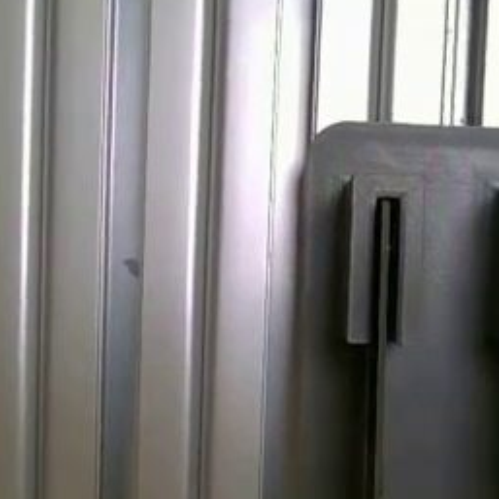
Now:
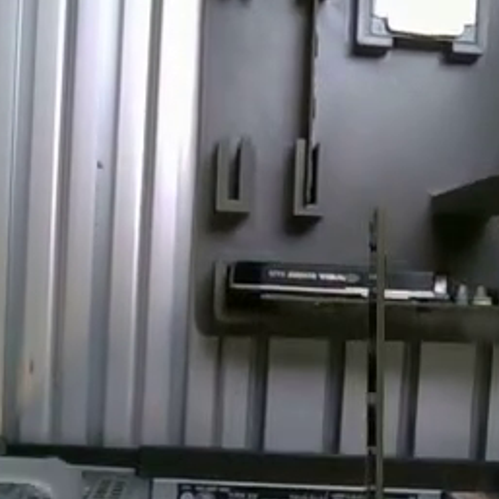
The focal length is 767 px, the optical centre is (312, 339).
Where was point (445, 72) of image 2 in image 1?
out of view
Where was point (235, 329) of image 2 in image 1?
out of view
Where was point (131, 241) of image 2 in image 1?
out of view
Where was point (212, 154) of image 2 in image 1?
out of view
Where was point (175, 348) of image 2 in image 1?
out of view
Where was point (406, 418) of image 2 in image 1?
out of view
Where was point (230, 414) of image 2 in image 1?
out of view
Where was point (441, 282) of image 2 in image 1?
out of view
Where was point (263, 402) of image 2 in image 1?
out of view
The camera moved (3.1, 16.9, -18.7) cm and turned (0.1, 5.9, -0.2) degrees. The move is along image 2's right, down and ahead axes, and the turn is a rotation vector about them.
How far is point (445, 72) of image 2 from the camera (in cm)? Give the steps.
Match in image 1: out of view, so can't triangulate
Depth by eye ~ 38.4 cm
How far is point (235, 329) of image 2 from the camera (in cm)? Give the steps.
Match in image 1: out of view, so can't triangulate
Depth by eye ~ 38.3 cm
